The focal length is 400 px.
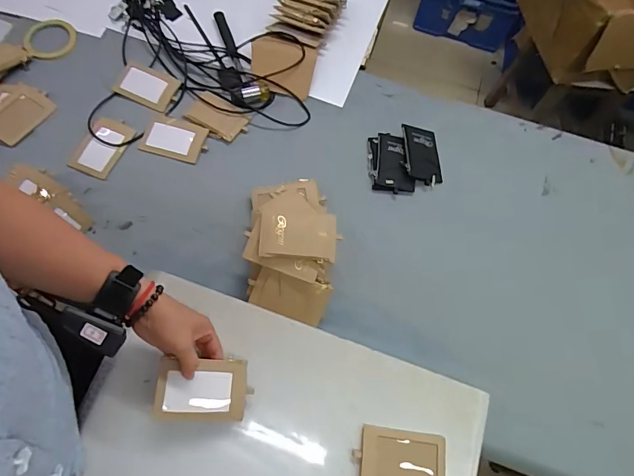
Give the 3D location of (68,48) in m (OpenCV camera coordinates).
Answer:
(-0.480, -0.365, 0.750)

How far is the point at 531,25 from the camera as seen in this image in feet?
4.487

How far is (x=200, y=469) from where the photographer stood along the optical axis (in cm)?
50.2

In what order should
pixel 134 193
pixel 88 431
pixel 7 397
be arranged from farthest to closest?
1. pixel 134 193
2. pixel 88 431
3. pixel 7 397

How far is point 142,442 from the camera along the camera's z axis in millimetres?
499

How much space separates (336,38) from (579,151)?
1.714 feet

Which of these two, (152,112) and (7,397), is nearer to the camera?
(7,397)

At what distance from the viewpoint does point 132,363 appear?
1.743 feet

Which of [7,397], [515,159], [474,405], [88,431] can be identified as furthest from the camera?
[515,159]

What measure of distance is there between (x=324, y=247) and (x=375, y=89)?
0.404 m

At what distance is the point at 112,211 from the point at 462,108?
68.0 cm

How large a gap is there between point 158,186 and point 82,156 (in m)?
0.143

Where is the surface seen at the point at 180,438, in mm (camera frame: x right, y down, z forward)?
(-178, 260, 510)

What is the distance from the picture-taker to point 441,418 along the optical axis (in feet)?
1.772

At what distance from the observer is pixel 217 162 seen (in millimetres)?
707

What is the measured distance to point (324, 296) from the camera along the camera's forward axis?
0.583 meters

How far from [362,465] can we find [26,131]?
2.505 ft

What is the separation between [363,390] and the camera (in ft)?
1.797

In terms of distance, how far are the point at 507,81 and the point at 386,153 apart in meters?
1.247

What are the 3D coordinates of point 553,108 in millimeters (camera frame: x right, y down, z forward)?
(766, -421, 1330)

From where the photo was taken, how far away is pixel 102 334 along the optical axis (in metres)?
0.427

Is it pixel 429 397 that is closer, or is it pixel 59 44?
pixel 429 397
